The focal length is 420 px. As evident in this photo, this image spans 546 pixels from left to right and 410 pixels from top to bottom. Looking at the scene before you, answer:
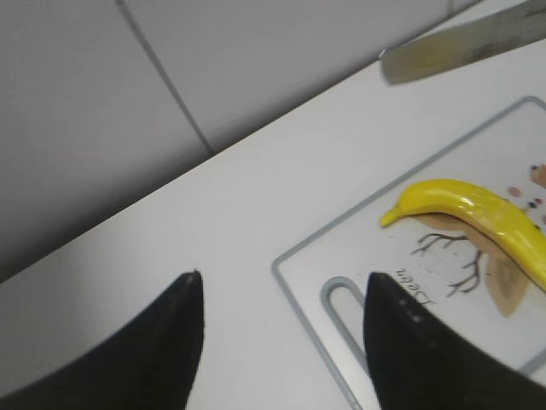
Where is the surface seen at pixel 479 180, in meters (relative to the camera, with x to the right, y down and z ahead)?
(0.223, -0.014, 0.460)

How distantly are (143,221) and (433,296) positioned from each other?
373mm

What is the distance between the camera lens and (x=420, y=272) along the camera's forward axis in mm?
424

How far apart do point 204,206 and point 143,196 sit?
4.85 inches

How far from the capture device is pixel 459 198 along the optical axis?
0.421 metres

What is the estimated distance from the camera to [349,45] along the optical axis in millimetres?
582

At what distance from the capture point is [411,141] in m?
0.514

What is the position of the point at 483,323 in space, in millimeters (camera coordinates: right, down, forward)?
(189, 119, 385)

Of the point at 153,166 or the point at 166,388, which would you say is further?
the point at 153,166

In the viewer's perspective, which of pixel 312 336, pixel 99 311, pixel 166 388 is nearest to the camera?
pixel 166 388

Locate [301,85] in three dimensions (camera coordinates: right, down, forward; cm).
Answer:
(3.7, -15.3, 59.8)

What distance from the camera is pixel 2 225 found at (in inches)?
21.47

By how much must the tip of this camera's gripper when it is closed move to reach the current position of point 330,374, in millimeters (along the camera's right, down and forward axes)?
(50, 141, 283)

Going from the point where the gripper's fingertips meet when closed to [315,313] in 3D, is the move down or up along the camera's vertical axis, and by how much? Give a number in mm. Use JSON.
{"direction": "down", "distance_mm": 91}

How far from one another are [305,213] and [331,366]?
17.4 centimetres

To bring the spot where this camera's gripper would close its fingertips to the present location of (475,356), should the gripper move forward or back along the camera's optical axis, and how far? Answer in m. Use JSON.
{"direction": "back", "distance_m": 0.042}

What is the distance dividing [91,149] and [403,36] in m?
0.458

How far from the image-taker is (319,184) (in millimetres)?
520

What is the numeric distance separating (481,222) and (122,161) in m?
0.435

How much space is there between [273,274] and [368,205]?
0.134m

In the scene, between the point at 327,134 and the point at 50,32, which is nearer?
the point at 50,32

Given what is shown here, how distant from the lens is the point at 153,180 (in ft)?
1.989

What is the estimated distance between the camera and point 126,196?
1.987 feet

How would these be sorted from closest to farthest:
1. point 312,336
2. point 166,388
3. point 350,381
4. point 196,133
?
1. point 166,388
2. point 350,381
3. point 312,336
4. point 196,133

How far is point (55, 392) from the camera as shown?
0.064m

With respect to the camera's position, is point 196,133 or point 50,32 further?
point 196,133

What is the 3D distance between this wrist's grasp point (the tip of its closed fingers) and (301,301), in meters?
0.334
